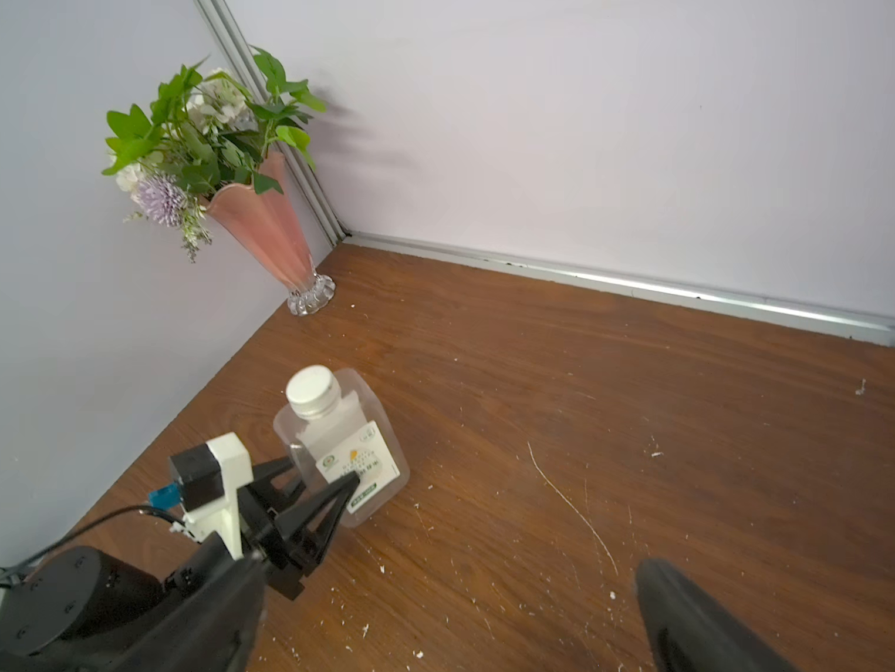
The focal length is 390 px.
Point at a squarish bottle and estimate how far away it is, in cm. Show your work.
Pixel: (333, 429)
Opposite edges: (297, 465), (386, 415)
Apparent span = √((386 - 297)² + (465 - 415)²) = 102 px
Real span ≈ 9.3 cm
Distance from the camera = focal length × real span / apparent span = 390 × 9.3 / 102 = 35.6 cm
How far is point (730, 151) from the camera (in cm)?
38.0
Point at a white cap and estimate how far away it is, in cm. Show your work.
Pixel: (314, 387)
Opposite edges: (291, 406), (335, 378)
Apparent span = √((335 - 291)² + (406 - 378)²) = 52 px
Real span ≈ 4.3 cm
Distance from the camera = focal length × real span / apparent span = 390 × 4.3 / 52 = 32.2 cm
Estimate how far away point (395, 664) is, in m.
0.347
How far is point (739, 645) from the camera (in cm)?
6.8
